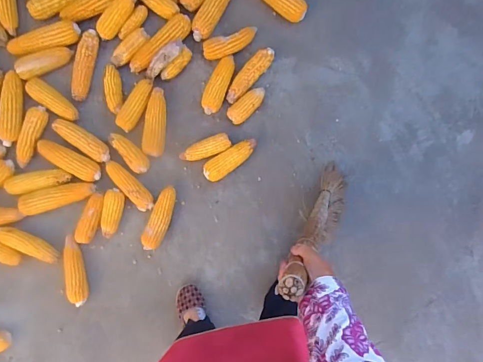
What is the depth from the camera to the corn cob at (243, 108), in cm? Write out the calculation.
Edges: (229, 120), (265, 91)
Actual span parallel to the image plane ≈ 13.7 cm
Span in pixels = √((265 - 229)² + (120 - 91)²) = 46 px
Focal length ≈ 370 px
Distance from the camera = focal length · actual span / span in pixels = 370 · 13.7 / 46 = 110.2 cm
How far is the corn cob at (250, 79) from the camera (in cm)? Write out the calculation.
Edges: (272, 49), (226, 100)
Actual span parallel to the image plane ≈ 20.4 cm
Span in pixels = √((272 - 226)² + (100 - 49)²) = 69 px
Distance from the camera = focal length · actual span / span in pixels = 370 · 20.4 / 69 = 109.4 cm
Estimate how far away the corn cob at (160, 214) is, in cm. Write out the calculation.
Edges: (172, 186), (146, 250)
Actual span parallel to the image plane ≈ 20.9 cm
Span in pixels = √((172 - 146)² + (250 - 186)²) = 69 px
Distance from the camera = focal length · actual span / span in pixels = 370 · 20.9 / 69 = 112.1 cm
